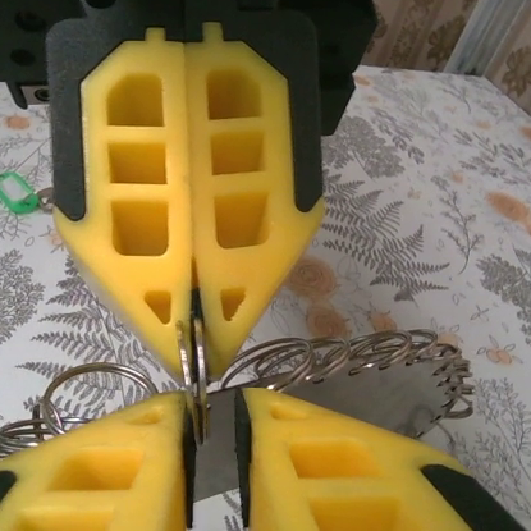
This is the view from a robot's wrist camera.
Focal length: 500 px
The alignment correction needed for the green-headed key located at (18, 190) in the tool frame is 139 mm left and 60 mm down.
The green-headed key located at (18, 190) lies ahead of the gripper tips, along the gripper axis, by 271 mm.
